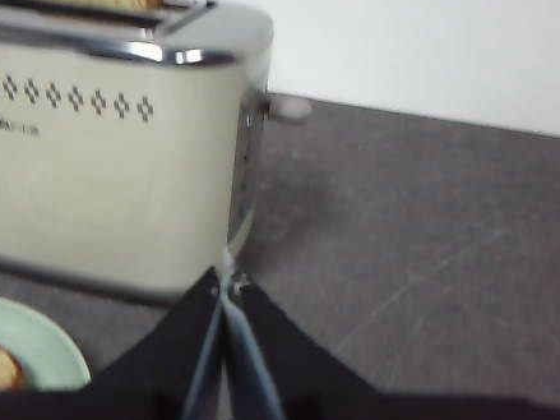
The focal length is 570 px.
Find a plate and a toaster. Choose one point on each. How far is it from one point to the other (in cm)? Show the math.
Plate: at (52, 361), depth: about 32.0 cm
Toaster: at (72, 139), depth: about 33.1 cm
Offset in the image plane: about 12.4 cm
Depth offset = 33.1 - 32.0 = 1.1 cm
Total distance = sqrt(offset in the image plane^2 + depth offset^2) = sqrt(12.4^2 + 1.1^2) = 12.4 cm
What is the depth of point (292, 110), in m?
0.393
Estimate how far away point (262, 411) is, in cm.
8.7
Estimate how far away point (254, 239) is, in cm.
47.0
